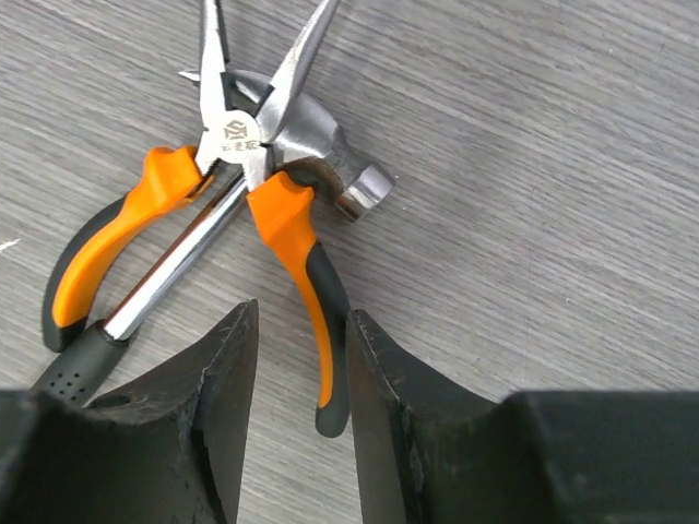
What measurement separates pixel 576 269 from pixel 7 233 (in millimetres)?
207

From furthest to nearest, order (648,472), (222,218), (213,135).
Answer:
(222,218) → (213,135) → (648,472)

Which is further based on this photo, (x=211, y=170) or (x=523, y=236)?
(x=523, y=236)

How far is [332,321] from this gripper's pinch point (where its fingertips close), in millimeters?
10

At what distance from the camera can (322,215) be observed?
166 mm

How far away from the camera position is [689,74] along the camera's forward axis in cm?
16.1

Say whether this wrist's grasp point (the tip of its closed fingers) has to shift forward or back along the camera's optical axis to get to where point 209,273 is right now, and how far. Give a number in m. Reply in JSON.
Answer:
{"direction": "forward", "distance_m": 0.020}

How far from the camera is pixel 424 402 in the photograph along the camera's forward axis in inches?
3.00

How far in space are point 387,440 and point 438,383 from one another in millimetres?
23

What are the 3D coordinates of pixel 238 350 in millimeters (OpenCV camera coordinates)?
(-25, 20, 103)

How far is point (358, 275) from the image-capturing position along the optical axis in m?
0.169

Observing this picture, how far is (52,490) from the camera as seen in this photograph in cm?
3.5

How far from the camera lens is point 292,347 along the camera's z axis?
173mm

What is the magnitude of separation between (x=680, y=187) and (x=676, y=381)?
6.8cm

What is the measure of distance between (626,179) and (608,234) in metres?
0.019

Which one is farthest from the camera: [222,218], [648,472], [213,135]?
[222,218]

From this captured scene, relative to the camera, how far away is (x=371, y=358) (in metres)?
0.099

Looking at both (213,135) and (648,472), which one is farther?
(213,135)

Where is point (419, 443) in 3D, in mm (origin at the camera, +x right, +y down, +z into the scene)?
(7, 20, 51)

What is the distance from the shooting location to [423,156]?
0.164 m

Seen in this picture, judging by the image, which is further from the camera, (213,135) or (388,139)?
(388,139)

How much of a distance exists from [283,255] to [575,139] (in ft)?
0.344

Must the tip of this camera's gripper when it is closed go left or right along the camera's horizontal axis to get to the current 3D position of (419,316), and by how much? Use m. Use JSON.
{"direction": "right", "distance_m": 0.041}

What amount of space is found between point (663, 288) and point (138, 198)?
17.7 cm

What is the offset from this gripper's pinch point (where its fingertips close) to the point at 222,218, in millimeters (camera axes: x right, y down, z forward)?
(-28, -32, 10)

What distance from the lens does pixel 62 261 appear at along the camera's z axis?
152mm

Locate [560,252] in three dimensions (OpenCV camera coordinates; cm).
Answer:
(7.2, -0.3, 16.8)
